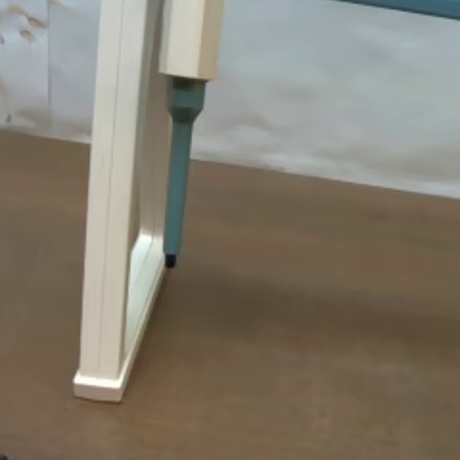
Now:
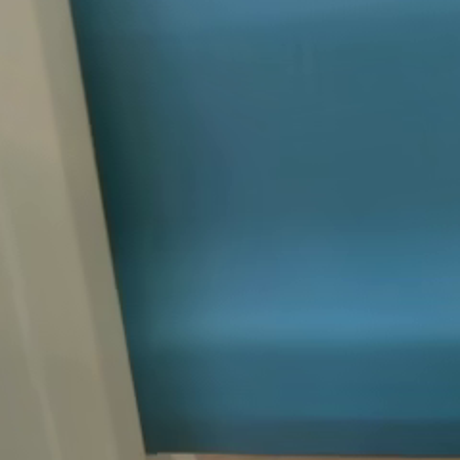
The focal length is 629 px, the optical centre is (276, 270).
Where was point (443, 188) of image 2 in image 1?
out of view
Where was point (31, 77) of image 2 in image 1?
out of view
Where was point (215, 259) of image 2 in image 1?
out of view
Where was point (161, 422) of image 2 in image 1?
out of view
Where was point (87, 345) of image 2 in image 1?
out of view
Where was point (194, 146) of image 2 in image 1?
out of view
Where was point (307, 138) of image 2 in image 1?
out of view
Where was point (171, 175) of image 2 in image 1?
out of view
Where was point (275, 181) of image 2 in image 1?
out of view
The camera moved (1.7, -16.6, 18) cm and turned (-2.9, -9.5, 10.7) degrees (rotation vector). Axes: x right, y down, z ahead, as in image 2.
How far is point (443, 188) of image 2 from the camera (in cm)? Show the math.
Same point in image 1: out of view, so can't triangulate
Depth by eye ≈ 7.0 cm
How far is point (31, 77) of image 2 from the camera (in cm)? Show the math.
Same point in image 1: out of view, so can't triangulate
Depth by eye ≈ 5.5 cm
